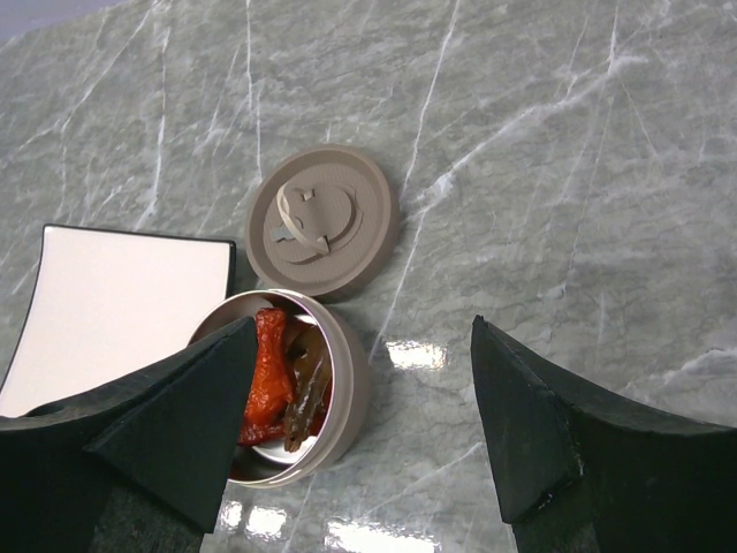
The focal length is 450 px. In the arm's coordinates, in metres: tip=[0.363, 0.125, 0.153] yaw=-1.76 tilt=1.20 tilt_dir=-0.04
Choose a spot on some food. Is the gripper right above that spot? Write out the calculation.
Food: at (288, 403)
Spot straight below the gripper: (454, 369)
Gap right in the picture: about -0.090 m
Gap up in the picture: about -0.021 m
Picture right, in the arm's axes = (cos(yaw), sin(yaw)) = (cos(-1.76), sin(-1.76)) = (-0.188, -0.982)
Picture up, in the arm's axes = (-sin(yaw), cos(yaw)) = (0.982, -0.188)
Move = gap right * picture right + gap up * picture up = -0.090 * (-0.188, -0.982) + (-0.021) * (0.982, -0.188) = (-0.004, 0.092) m
Goal = tip + move = (0.363, 0.125) + (-0.004, 0.092) = (0.359, 0.217) m
Length of the move = sqrt((-0.004)^2 + 0.092^2) = 0.092 m
Lined up (within 0.02 m)? 0.092 >= 0.02, so no
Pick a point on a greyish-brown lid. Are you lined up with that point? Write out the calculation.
Greyish-brown lid: at (324, 216)
Spot straight below the gripper: (454, 369)
Gap right in the picture: about -0.083 m
Gap up in the picture: about 0.106 m
Picture right, in the arm's axes = (cos(yaw), sin(yaw)) = (cos(-1.76), sin(-1.76)) = (-0.188, -0.982)
Picture up, in the arm's axes = (-sin(yaw), cos(yaw)) = (0.982, -0.188)
Move = gap right * picture right + gap up * picture up = -0.083 * (-0.188, -0.982) + 0.106 * (0.982, -0.188) = (0.120, 0.062) m
Goal = tip + move = (0.363, 0.125) + (0.120, 0.062) = (0.483, 0.187) m
Length of the move = sqrt(0.120^2 + 0.062^2) = 0.135 m
Lined up (within 0.02 m)? 0.135 >= 0.02, so no
